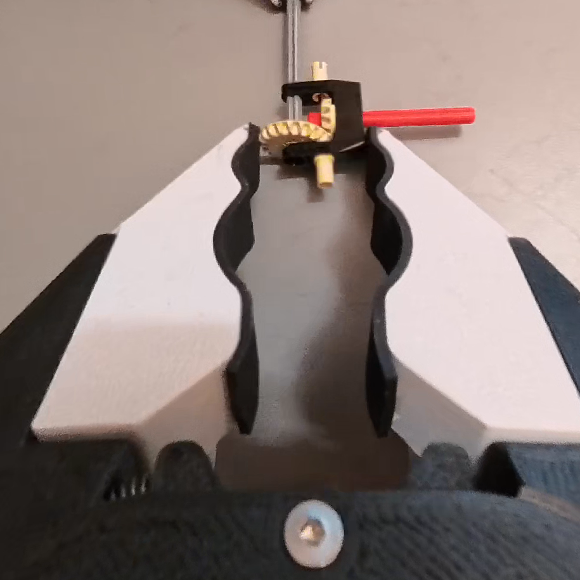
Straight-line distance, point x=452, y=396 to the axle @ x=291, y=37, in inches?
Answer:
5.0 inches.
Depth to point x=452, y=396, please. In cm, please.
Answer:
7.0 centimeters.
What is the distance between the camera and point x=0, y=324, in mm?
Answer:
164 millimeters.
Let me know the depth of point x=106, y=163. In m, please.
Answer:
0.162 meters.
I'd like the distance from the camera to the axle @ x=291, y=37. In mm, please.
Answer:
150 millimeters.
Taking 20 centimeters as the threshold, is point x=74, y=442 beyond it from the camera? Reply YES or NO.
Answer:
NO.
